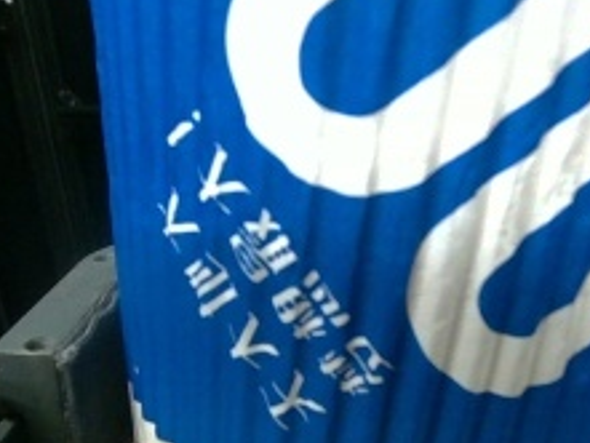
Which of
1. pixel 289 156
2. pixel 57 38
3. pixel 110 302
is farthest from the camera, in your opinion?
pixel 57 38

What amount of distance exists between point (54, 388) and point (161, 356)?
1.6cm

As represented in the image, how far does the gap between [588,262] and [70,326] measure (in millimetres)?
59

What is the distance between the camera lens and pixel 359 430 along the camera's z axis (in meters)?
0.055

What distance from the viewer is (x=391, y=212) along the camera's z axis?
0.159 feet

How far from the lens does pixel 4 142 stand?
122.3cm

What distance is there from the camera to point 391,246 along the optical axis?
0.049 m

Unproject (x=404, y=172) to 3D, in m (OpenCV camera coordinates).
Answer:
(0.009, -0.004, 0.047)

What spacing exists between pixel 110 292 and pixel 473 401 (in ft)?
0.167

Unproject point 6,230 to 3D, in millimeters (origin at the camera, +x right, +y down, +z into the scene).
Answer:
(-605, 21, 1243)

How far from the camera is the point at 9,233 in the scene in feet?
4.105

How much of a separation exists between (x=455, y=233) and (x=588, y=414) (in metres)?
0.026

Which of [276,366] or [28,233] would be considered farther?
[28,233]

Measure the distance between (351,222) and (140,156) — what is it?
0.021m

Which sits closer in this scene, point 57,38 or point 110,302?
point 110,302

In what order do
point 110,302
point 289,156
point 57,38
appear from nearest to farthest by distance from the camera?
point 289,156
point 110,302
point 57,38

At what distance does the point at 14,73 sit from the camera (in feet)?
3.948

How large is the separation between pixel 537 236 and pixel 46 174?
1349 millimetres

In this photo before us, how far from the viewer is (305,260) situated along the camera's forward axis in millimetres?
51

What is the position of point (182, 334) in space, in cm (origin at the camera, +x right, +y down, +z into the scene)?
(-1.1, 1.1, 5.8)

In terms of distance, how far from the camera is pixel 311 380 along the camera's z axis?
5.4cm

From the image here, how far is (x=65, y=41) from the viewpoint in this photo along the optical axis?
1231mm

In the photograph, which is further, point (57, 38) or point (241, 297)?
point (57, 38)
